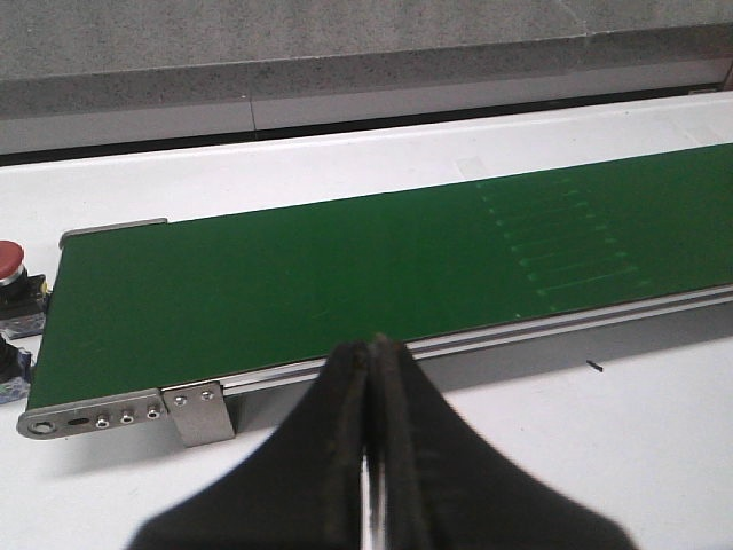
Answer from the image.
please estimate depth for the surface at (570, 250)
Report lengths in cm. I'd estimate 42 cm.
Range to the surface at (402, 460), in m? The depth is 0.08 m.
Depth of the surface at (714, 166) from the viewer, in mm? 485 mm.
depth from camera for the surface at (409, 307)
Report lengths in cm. Roughly 38 cm from the viewpoint.
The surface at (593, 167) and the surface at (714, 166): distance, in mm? 102 mm
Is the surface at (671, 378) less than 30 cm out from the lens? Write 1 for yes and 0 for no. 0
